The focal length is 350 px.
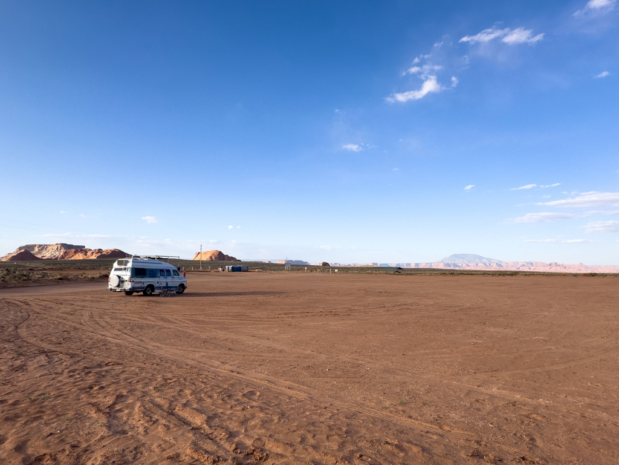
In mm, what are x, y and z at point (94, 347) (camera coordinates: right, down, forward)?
(-6018, 3208, 9742)

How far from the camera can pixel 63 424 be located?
16.3ft

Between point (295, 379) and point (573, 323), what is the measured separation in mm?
13749

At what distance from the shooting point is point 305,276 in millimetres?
59625

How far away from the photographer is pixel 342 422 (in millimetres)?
5391

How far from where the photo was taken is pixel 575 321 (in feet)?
49.8

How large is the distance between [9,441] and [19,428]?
1.25 feet

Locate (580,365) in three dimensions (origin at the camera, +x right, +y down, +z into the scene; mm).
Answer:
(7004, 3435, 9008)

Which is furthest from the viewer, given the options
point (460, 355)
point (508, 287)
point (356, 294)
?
point (508, 287)

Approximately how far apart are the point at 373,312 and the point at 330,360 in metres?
9.03

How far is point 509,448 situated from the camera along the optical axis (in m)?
4.84

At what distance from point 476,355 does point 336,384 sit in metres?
4.89

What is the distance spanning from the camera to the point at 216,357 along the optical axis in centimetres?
912

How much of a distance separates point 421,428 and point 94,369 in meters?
6.81

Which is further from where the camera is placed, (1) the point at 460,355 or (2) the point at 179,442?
(1) the point at 460,355

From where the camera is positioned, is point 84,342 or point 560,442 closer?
point 560,442

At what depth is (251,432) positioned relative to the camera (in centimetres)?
491

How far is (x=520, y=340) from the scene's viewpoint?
1162cm

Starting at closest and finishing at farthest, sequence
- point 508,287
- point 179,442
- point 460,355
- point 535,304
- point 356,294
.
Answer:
point 179,442 < point 460,355 < point 535,304 < point 356,294 < point 508,287

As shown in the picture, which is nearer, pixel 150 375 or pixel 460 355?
pixel 150 375

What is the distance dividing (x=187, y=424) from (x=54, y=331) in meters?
9.53

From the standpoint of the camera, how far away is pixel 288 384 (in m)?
7.20

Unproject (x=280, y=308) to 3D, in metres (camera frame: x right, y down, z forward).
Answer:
(-1.56, 4.13, 18.94)
